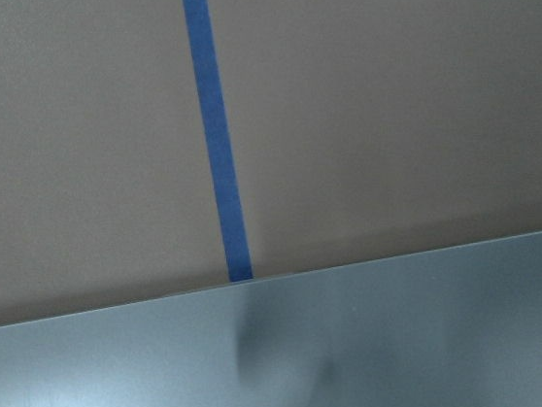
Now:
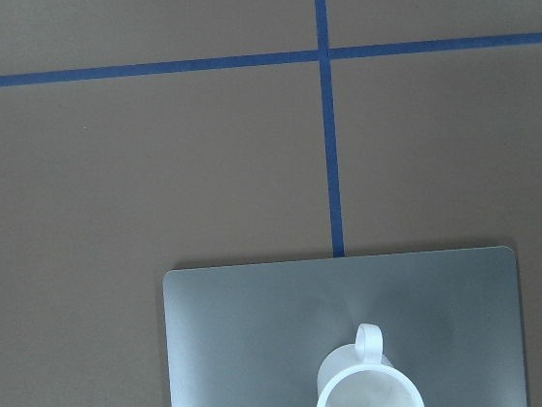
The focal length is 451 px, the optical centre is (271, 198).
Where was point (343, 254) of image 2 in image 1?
[250, 272]
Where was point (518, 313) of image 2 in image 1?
out of view
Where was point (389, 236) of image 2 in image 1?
[344, 225]
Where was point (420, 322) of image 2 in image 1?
[425, 401]
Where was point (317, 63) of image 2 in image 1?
out of view
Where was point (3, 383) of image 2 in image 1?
out of view
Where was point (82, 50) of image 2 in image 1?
out of view
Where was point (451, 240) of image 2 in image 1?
[474, 220]
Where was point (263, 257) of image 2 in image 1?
[88, 295]
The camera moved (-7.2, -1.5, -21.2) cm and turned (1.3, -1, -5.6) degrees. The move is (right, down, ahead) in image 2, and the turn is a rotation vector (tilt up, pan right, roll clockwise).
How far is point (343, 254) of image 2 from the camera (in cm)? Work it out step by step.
Match in image 1: (250, 272)
Lens distortion: small
Without the rotation = (250, 272) rotated by (-1.3, 1, 5.6) degrees = (250, 280)
Parallax in x = 250 − 343 = -93 px
Pixels from centre = 250 − 271 = -21 px
Depth = (focal length × move right − pixels from centre × move ahead) ÷ parallax = (451 × (-7.2) − (-21) × (-21.2)) ÷ (-93) = (-3247.2 − 445.2) ÷ (-93) = -3692.4 ÷ (-93) = 39.7 cm
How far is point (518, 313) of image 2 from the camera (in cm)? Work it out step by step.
Match in image 1: out of view, so can't triangulate
Estimated depth ≈ 38.6 cm
